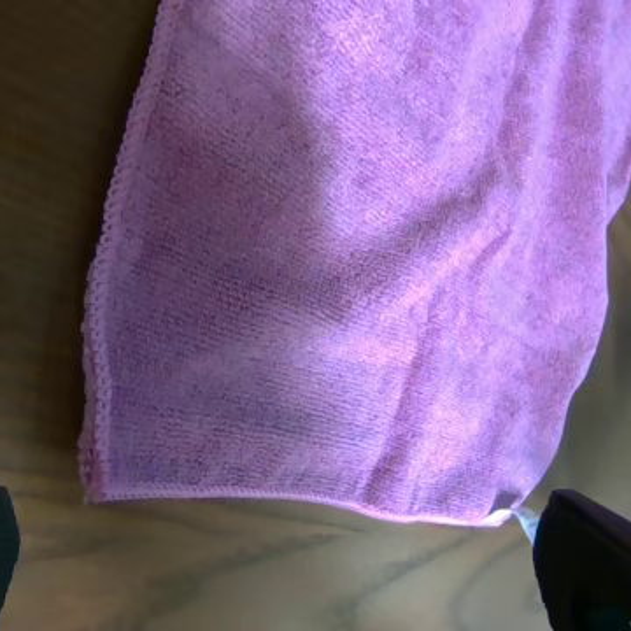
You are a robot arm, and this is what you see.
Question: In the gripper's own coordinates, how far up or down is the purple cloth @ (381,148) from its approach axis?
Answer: 3.7 cm up

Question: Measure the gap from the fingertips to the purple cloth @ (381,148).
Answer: 14.9 cm

